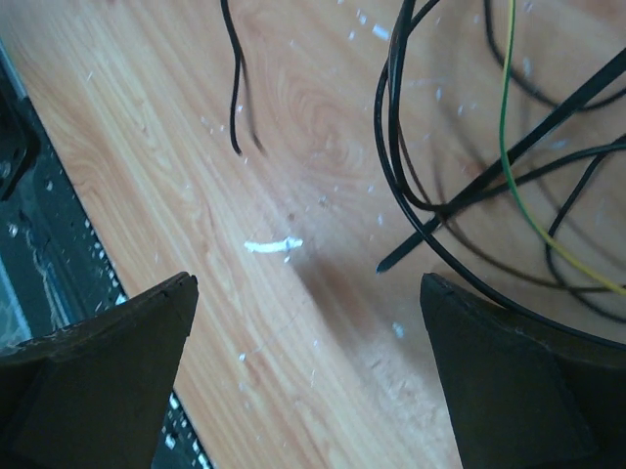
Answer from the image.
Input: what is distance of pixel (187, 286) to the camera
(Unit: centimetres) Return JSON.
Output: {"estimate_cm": 14.0}
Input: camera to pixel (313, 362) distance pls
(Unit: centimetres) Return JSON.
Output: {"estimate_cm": 17.8}
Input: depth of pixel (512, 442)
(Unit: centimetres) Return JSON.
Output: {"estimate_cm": 8.4}
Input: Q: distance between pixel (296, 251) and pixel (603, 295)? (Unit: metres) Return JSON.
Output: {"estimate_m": 0.119}
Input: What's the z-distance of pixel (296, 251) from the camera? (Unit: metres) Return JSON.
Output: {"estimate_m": 0.182}
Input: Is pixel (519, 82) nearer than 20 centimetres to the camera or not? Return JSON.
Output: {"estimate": true}
